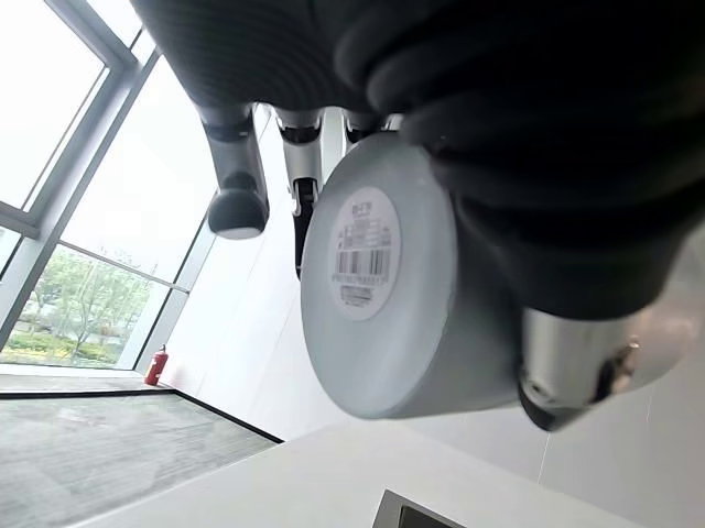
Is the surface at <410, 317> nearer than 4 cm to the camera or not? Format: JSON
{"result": false}
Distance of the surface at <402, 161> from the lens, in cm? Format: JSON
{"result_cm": 8.3}
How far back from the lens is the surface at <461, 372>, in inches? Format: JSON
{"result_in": 3.1}
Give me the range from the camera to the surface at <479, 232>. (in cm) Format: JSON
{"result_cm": 6.4}
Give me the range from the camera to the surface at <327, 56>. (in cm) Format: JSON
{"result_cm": 6.6}
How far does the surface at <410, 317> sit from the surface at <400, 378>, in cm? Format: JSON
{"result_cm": 1.5}
